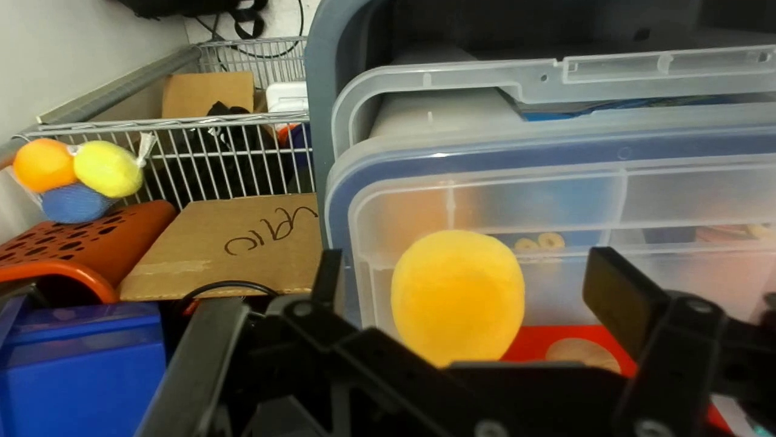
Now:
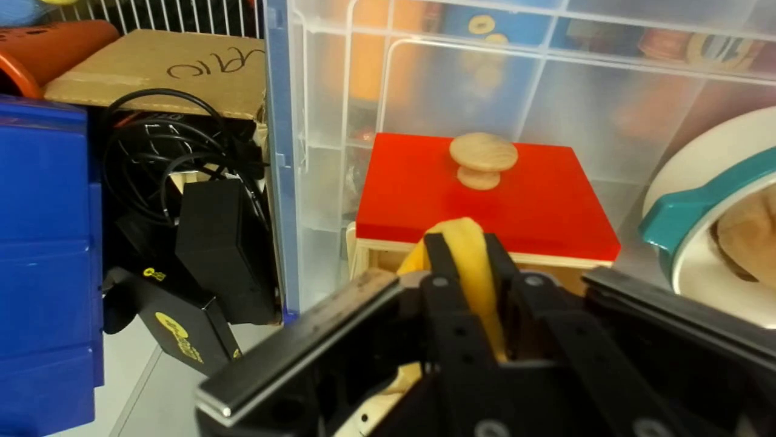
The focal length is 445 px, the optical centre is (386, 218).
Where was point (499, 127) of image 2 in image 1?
[568, 315]
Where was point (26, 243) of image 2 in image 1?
out of view
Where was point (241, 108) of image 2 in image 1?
[299, 282]
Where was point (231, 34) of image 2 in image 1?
[275, 193]
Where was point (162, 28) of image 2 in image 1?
[213, 197]
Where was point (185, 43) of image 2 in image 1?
[235, 211]
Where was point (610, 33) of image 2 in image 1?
[667, 232]
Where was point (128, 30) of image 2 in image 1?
[183, 205]
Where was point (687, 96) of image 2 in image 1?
[758, 269]
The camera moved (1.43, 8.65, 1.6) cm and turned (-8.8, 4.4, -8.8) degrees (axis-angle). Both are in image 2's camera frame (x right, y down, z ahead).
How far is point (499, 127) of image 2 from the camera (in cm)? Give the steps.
In image 1: (568, 315)
Lens distortion: small
With the camera's turn undone = (568, 315) rotated by (8.8, -4.4, 8.8) degrees = (515, 266)
Disparity in y = 266 - 127 = 139 px
Pixels from centre = 266 - 218 = 48 px
Depth = (focal length · move down - pixels from centre · move ahead) / disparity = (445 · 8.65 - 48 · 1.6) / 139 = (3849.25 - 76.8) / 139 = 3772.45 / 139 = 27.1 cm
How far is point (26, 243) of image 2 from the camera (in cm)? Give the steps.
In image 1: out of view, so can't triangulate
Depth by eye ≈ 38.2 cm
